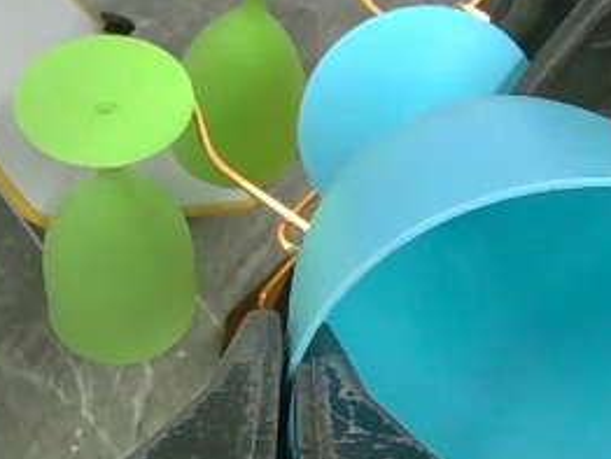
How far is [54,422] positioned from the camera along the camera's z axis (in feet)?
1.886

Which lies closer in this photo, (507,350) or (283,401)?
(283,401)

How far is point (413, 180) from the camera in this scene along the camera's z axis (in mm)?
133

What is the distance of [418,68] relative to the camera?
265mm

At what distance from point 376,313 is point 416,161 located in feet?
0.196

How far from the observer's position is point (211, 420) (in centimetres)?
9.9

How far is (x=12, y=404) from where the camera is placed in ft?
1.894

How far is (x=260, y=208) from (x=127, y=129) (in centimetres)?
31.7

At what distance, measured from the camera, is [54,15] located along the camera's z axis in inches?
27.83

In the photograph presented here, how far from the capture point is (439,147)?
142 mm

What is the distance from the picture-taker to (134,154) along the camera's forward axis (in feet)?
1.215

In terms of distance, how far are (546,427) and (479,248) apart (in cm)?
4.0

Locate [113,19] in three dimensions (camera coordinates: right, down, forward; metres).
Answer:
(-0.157, -0.171, 0.741)

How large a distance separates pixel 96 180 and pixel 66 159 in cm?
6.8

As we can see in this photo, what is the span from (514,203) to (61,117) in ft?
0.779

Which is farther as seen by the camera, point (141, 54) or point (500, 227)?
point (141, 54)

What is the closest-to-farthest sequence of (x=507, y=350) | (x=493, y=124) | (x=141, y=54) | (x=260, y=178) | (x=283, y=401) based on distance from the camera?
(x=283, y=401), (x=493, y=124), (x=507, y=350), (x=141, y=54), (x=260, y=178)

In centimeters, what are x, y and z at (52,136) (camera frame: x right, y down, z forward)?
(-10.3, -3.8, 37.1)

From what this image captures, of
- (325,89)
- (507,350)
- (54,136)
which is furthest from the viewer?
(54,136)

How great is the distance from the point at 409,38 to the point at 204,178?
0.314 m

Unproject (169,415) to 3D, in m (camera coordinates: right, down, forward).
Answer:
(-0.088, 0.120, 0.591)

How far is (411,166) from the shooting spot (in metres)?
0.140

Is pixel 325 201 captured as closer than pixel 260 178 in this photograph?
Yes
